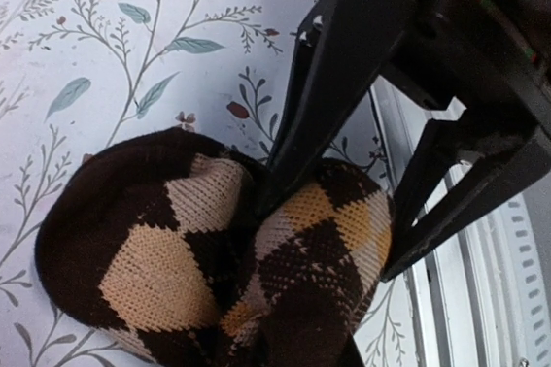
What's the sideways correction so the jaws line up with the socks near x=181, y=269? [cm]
Left by 3.7 cm.
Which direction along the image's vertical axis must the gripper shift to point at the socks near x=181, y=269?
Up.
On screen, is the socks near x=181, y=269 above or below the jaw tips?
Above.
